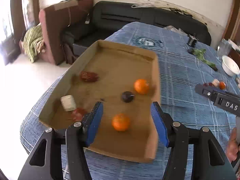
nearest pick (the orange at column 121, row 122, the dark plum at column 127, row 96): the orange
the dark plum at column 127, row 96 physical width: 28 millimetres
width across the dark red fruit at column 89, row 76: 25 millimetres
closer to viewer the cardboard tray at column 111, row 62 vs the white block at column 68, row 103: the white block
